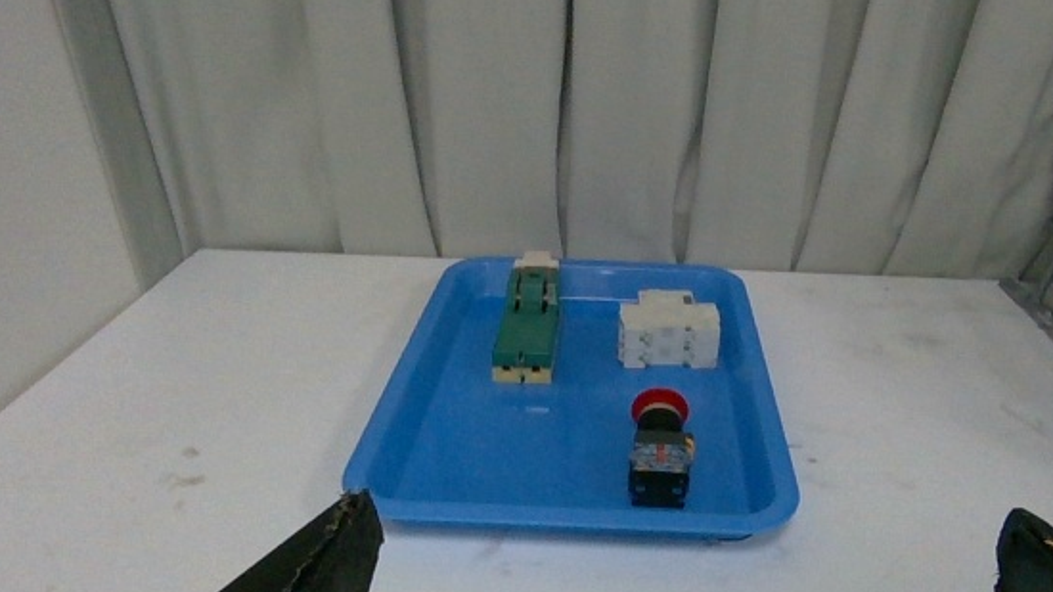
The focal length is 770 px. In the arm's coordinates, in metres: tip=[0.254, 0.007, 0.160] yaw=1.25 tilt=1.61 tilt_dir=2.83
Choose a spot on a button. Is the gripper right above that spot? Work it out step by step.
Button: pixel (661, 445)
Going straight down, the gripper lands: below the image
Offset right in the image ≈ 0.030 m
Offset up in the image ≈ 0.299 m
Image right, in the arm's axes = (cos(yaw), sin(yaw)) = (cos(1.25), sin(1.25)) = (0.315, 0.949)
Image up, in the arm's axes = (-sin(yaw), cos(yaw)) = (-0.949, 0.315)
Move = offset right · image right + offset up · image up = 0.030 · (0.315, 0.949) + 0.299 · (-0.949, 0.315) = (-0.274, 0.123) m
New position = tip + move = (0.254, 0.007) + (-0.274, 0.123) = (-0.020, 0.130) m
Length of the move = √((-0.274)² + 0.123²) = 0.300 m
Lined up (within 0.02 m)? 0.300 ≥ 0.02, so no
